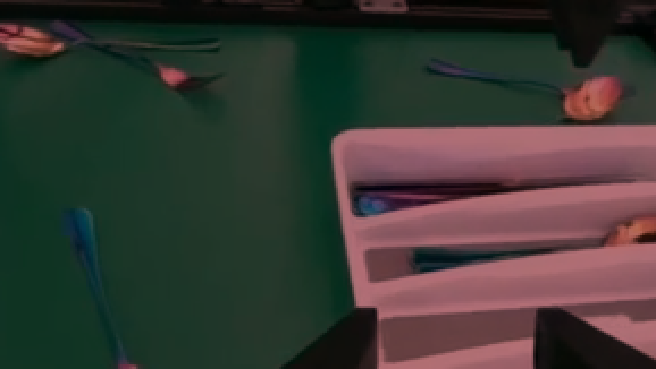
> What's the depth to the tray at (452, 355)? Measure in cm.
36.3 centimetres
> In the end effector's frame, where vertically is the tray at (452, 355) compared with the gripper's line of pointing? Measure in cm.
14.5 centimetres down
